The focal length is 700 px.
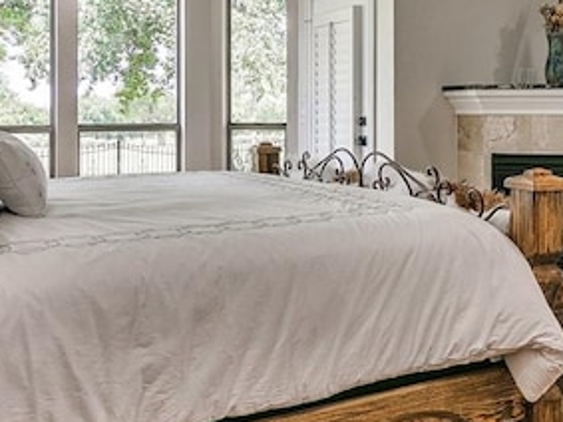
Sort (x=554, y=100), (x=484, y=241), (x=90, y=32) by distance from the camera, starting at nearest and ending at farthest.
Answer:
(x=484, y=241)
(x=554, y=100)
(x=90, y=32)

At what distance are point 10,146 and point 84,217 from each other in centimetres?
40

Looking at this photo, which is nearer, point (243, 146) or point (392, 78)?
point (392, 78)

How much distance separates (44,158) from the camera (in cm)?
555

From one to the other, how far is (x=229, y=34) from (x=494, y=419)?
456 cm

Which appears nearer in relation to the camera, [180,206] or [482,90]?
[180,206]

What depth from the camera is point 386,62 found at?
461 centimetres

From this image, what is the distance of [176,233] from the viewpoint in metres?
1.79

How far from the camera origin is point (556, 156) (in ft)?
14.9

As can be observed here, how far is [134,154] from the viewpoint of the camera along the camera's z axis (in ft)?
19.3

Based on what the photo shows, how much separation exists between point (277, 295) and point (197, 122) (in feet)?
14.4

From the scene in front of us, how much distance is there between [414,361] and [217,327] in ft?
1.88

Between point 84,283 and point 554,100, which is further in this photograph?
point 554,100

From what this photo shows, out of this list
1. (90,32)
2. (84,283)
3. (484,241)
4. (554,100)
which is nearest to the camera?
(84,283)

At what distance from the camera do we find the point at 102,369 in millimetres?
1577

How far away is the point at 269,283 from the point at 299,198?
72 cm

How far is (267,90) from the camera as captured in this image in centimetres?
601

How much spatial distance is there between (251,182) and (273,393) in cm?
135

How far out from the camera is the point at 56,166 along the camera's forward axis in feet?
18.2

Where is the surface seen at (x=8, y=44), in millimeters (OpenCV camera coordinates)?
(-2081, -1288, 5389)

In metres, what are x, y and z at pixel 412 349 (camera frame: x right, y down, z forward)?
(0.36, 0.36, 1.91)

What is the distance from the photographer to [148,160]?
234 inches

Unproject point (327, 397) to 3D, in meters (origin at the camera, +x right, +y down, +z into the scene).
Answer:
(0.12, 0.46, 1.85)
